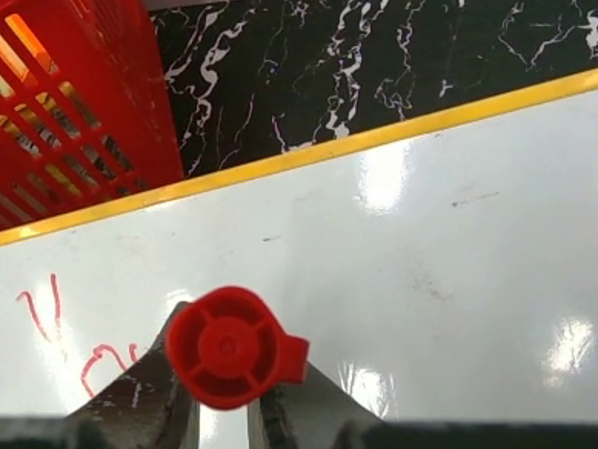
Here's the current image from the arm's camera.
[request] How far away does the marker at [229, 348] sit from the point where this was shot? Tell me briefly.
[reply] Maybe 3.3 in.
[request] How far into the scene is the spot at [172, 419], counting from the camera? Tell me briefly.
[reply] Roughly 3.1 in.
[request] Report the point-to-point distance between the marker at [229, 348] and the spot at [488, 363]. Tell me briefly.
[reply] About 5.2 in apart.
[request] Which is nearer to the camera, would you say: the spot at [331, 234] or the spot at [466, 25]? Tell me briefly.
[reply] The spot at [331, 234] is closest.
